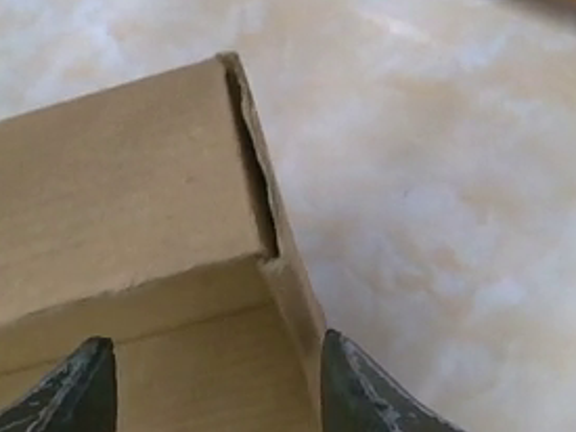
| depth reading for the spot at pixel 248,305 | 22.9 centimeters |
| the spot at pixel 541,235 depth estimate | 22.8 centimeters |
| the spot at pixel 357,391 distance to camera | 11.6 centimeters |
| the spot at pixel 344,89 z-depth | 26.3 centimeters |
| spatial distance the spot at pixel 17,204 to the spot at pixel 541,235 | 14.4 centimeters |
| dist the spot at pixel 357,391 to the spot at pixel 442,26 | 18.0 centimeters |
